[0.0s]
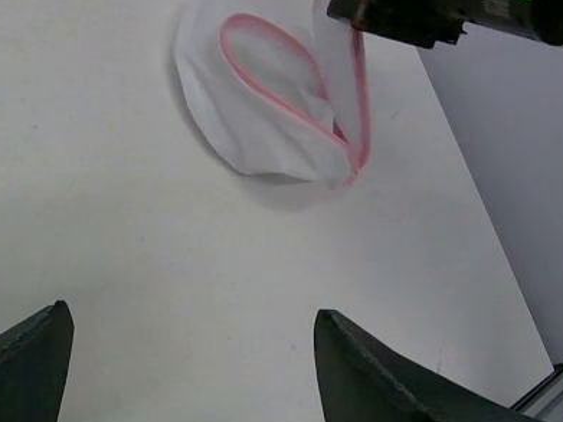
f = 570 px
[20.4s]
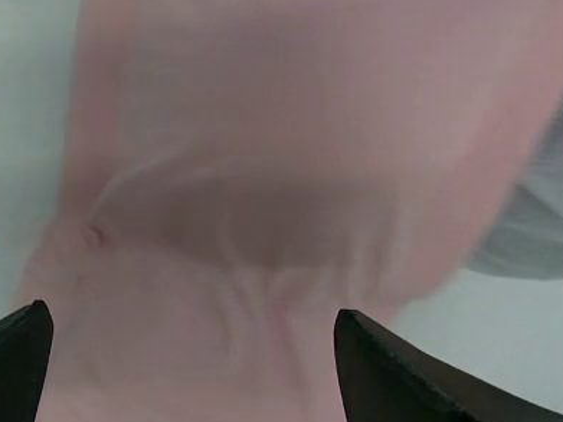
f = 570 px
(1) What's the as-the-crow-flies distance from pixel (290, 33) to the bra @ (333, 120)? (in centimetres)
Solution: Roughly 4.3 centimetres in a straight line.
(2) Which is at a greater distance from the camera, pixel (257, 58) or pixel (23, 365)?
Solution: Pixel (257, 58) is the farther one.
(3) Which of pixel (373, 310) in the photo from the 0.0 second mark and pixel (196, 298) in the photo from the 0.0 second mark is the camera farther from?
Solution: It's pixel (373, 310) in the photo from the 0.0 second mark.
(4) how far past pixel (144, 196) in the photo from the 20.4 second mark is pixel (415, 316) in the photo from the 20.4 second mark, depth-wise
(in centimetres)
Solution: 8.1 centimetres.
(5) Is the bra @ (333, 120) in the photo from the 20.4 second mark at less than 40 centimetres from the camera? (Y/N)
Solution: Y.
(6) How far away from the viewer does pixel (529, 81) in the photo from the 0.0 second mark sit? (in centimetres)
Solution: Depth: 73.4 centimetres.
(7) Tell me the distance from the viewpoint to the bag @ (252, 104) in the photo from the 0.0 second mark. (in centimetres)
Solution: The bag @ (252, 104) in the photo from the 0.0 second mark sits about 43.8 centimetres away.
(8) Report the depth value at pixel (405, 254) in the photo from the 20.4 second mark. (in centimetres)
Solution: Maybe 29.7 centimetres.
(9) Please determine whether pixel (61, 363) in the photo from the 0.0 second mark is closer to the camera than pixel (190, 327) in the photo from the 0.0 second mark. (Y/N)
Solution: Y.
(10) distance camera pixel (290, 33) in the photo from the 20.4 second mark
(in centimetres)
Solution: 24.3 centimetres or so.
